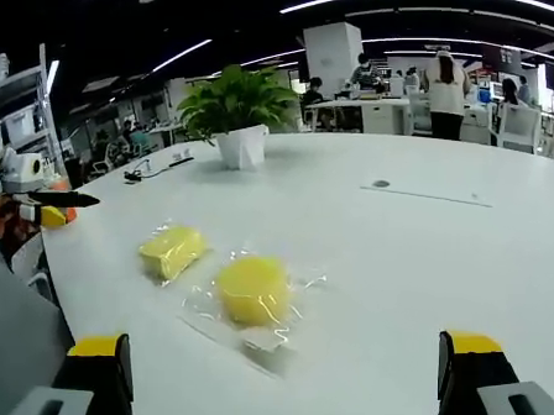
The real-world distance between pixel (x=372, y=261) and pixel (x=387, y=62) is approximately 714.0 centimetres.
The distance between the lens and pixel (x=408, y=327) is 21.4 centimetres.
In this image, the depth of pixel (x=150, y=250) is roughly 36.1 centimetres.
